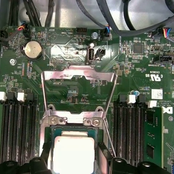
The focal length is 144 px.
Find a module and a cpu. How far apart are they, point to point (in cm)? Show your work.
Module: pixel (152, 134), depth ≈ 14.2 cm
Cpu: pixel (72, 154), depth ≈ 14.6 cm
Offset across the image ≈ 8.2 cm
Depth offset = 14.6 - 14.2 = 0.4 cm
Total distance = sqrt(offset across the image^2 + depth offset^2) = sqrt(8.2^2 + 0.4^2) = 8.2 cm
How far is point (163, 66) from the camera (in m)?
0.167
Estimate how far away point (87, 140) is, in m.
0.149
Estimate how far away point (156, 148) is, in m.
0.135
